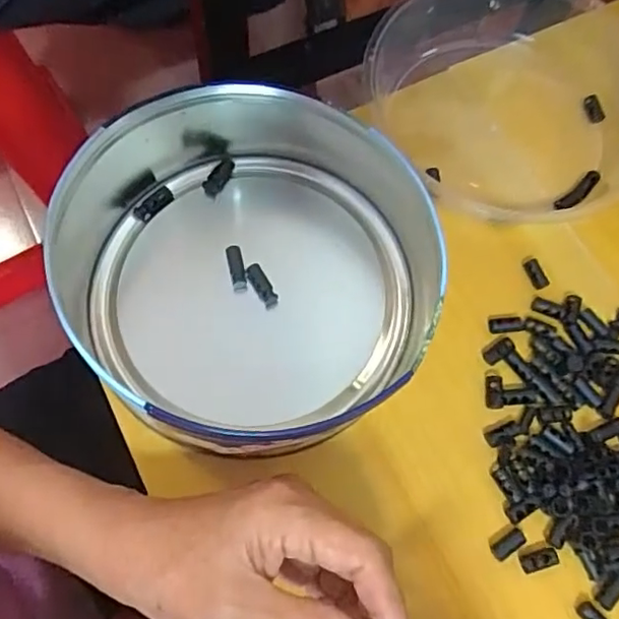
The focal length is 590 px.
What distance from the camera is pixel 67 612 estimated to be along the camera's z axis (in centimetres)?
35.6

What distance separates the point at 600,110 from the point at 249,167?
24.5cm

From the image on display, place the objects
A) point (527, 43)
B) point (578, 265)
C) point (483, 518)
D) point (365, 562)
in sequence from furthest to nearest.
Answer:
point (527, 43) → point (578, 265) → point (483, 518) → point (365, 562)

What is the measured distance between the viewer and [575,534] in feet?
1.015

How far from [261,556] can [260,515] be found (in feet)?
0.054

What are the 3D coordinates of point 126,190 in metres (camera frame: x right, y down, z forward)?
(-0.115, -0.075, 0.370)

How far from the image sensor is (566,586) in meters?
0.305

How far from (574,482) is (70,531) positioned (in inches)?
9.93

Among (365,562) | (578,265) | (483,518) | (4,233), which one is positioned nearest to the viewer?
(365,562)

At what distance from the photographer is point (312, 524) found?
0.806 feet

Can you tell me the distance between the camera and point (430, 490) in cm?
32.3

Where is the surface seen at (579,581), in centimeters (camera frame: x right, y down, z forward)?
(13.9, 14.0, 30.5)

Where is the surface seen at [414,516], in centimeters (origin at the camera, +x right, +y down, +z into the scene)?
(5.7, 11.2, 32.0)

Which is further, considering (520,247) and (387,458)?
(520,247)

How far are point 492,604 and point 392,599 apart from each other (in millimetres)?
95

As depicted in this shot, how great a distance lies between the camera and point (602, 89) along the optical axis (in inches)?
16.03

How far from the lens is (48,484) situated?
270 mm

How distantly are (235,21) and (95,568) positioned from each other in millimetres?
615

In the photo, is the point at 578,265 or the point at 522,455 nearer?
the point at 522,455

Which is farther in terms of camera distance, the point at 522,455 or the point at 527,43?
the point at 527,43

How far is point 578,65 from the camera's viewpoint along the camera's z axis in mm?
413

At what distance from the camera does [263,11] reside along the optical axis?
671 mm

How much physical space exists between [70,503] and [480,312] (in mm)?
243
